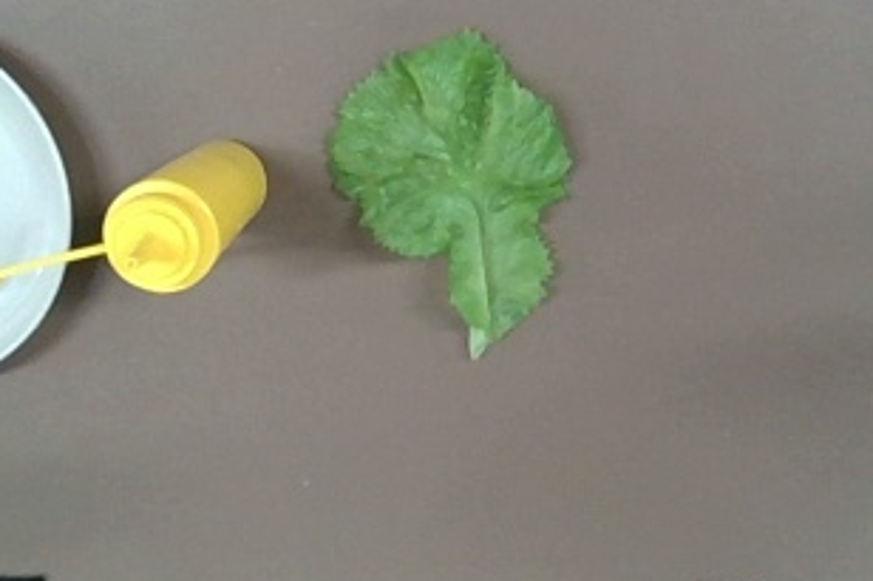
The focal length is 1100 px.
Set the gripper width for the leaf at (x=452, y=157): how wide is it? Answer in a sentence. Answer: The leaf at (x=452, y=157) has a width of 14.2 centimeters.
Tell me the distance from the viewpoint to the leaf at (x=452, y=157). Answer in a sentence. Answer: The camera is separated from the leaf at (x=452, y=157) by 56.7 centimeters.
